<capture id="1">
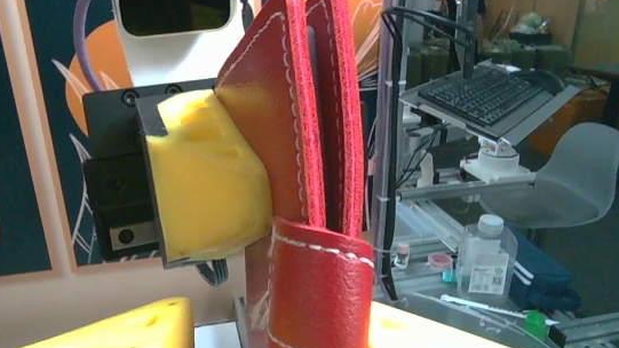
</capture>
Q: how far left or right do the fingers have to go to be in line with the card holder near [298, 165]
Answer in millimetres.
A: right: 5 mm
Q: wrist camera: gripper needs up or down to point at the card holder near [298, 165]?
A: up
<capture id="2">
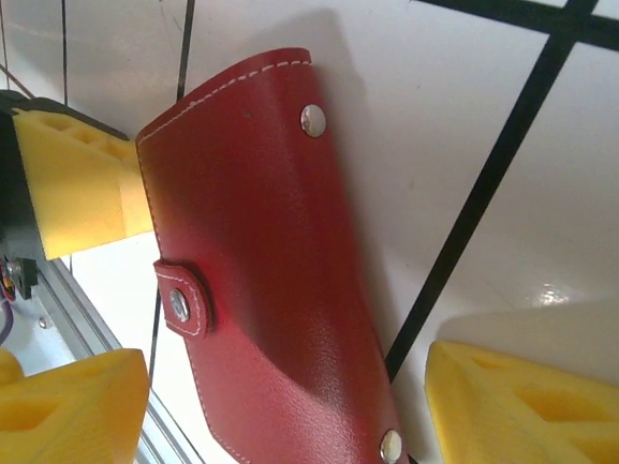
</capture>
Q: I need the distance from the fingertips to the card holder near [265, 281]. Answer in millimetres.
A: 19 mm
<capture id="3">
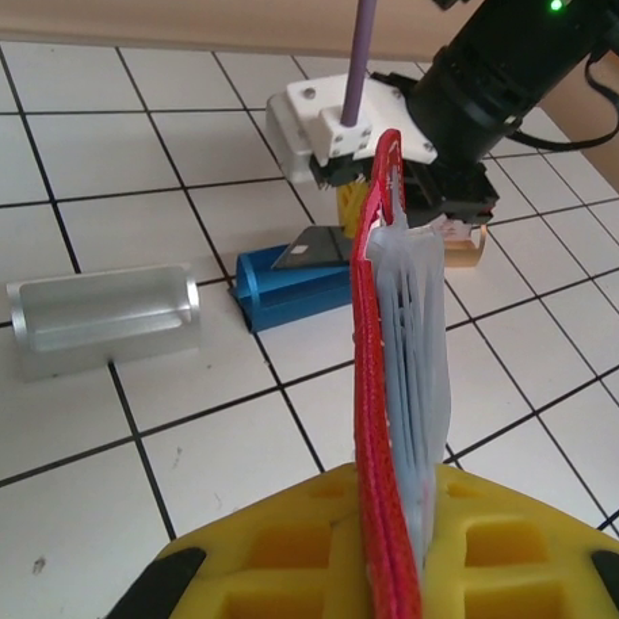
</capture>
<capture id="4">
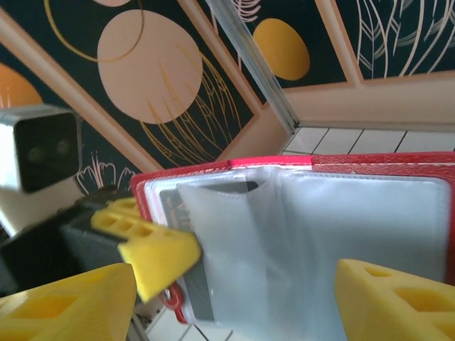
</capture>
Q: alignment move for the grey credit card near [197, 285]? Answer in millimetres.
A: left: 19 mm; down: 55 mm
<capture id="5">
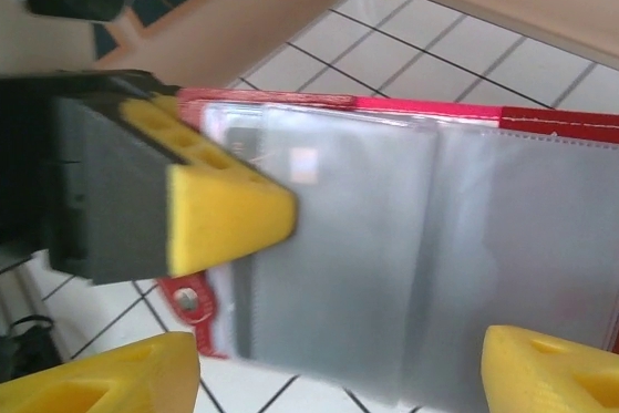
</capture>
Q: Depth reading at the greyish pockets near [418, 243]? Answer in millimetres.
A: 132 mm
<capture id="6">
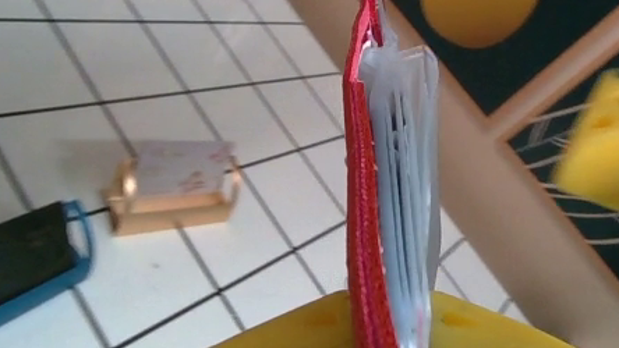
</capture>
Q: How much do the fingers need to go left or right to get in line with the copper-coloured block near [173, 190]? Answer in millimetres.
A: left: 169 mm
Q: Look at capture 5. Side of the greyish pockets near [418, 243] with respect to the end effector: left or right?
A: right
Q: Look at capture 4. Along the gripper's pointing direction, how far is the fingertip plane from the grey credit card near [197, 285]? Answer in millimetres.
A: 46 mm
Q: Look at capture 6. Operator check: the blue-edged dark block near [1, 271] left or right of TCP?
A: left
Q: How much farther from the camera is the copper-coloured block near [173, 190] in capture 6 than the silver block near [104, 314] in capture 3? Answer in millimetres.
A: 111 mm
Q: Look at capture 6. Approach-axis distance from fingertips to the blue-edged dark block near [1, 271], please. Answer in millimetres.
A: 178 mm
